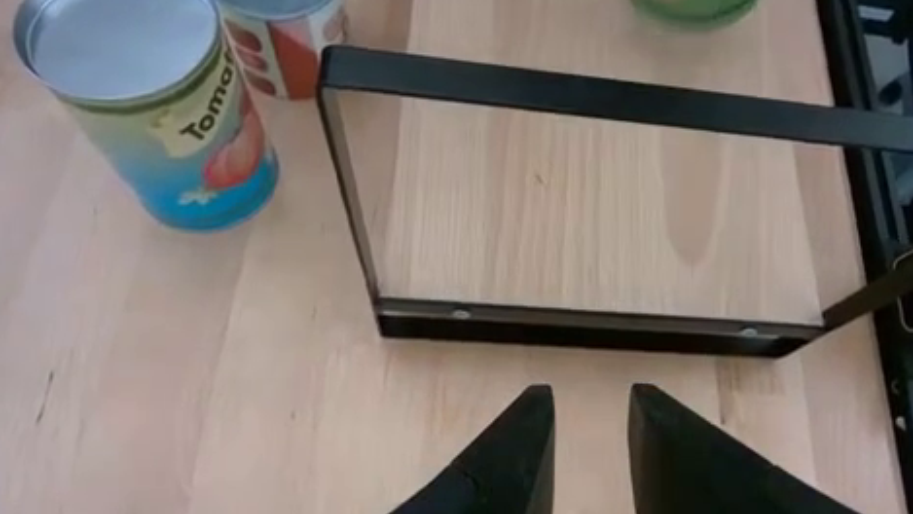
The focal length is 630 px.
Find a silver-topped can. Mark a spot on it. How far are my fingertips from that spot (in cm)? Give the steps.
Where the fingertips would meet: pixel (587, 408), depth: about 11.0 cm
Silver-topped can: pixel (119, 41), depth: about 22.7 cm
Ahead = object depth - fingertip depth = 22.7 - 11.0 = 11.7 cm
Right of the fingertips: about -15.9 cm
Down from the fingertips: about -11.2 cm
Total distance = sqrt(ahead^2 + right^2 + down^2) = sqrt(11.7^2 + (-15.9)^2 + (-11.2)^2) = 22.7 cm
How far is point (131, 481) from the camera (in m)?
0.259
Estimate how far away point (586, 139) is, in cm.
30.3
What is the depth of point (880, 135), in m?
0.151
